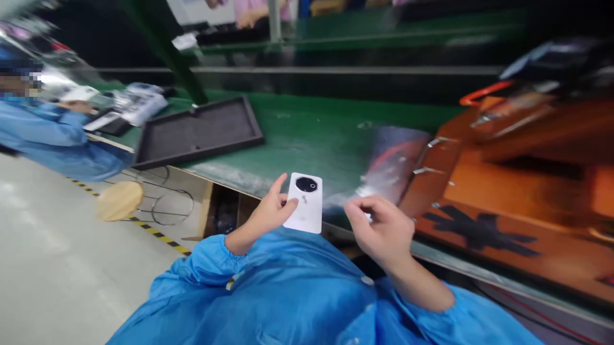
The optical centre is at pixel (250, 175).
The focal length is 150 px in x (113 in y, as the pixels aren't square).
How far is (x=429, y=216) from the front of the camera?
23.9 centimetres

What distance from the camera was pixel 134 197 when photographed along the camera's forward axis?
86.1cm

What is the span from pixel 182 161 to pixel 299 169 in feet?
1.148

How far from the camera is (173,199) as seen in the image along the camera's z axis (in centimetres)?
132.3

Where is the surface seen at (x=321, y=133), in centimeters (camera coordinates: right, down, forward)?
(20.0, -15.7, 43.6)

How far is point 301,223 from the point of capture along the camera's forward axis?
0.972 feet

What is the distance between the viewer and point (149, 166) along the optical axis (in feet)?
1.614

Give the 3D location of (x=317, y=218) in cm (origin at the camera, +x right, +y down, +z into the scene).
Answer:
(13.3, 11.5, 30.5)

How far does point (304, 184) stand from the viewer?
1.164ft

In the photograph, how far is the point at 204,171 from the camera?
46.5 centimetres

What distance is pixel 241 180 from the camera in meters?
0.420

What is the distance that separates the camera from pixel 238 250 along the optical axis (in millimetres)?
287

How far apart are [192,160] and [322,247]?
48.4cm

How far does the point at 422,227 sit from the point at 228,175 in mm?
405

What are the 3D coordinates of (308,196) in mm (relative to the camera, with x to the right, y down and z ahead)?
(126, 64, 335)
